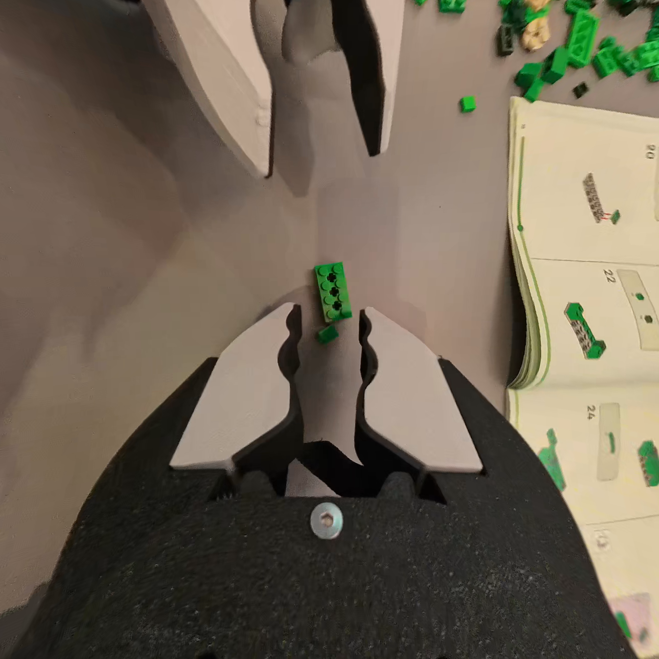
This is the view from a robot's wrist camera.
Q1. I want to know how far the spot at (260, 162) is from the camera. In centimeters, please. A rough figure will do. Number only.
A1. 9

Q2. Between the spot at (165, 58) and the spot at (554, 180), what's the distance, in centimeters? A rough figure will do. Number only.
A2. 24

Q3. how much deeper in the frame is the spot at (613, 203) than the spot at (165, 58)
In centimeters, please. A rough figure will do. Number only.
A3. 5

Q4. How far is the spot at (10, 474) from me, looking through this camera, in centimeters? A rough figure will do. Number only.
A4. 14

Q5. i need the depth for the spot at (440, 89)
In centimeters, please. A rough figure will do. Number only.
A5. 17

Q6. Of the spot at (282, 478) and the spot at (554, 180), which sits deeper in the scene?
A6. spot at (554, 180)

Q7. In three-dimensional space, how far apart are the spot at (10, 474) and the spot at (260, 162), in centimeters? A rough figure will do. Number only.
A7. 19

